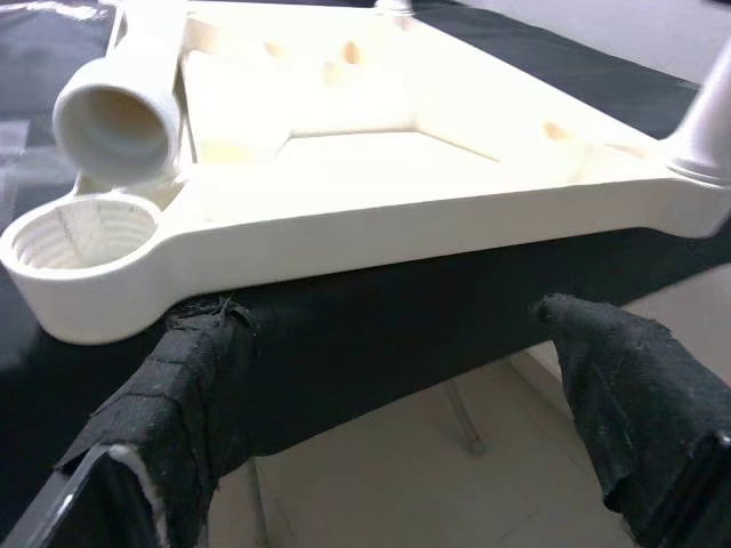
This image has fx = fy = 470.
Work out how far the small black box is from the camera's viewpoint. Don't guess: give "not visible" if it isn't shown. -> not visible
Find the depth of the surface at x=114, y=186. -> 171 mm
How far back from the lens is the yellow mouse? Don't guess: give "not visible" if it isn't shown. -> not visible
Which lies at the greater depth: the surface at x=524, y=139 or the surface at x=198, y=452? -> the surface at x=524, y=139
